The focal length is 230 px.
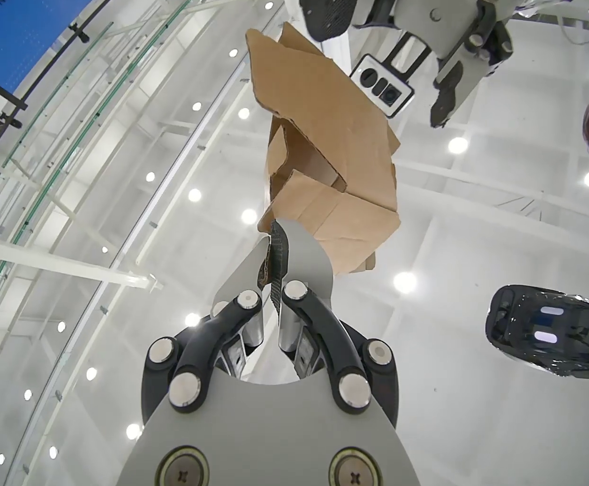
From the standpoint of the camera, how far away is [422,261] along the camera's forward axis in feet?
11.515

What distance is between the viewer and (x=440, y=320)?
327.2 cm

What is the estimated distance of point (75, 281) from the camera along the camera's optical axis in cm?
458.3

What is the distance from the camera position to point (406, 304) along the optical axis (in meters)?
3.412

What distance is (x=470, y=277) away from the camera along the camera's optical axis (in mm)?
3322

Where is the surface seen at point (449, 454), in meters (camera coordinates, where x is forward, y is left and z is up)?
(2.837, -2.007, -2.748)

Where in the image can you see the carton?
(324, 147)

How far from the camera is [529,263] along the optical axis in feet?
10.557

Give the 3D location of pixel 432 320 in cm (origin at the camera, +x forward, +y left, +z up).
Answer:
(329.2, -195.4, -112.1)

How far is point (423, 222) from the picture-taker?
3.674 meters

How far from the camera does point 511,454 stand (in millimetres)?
2726
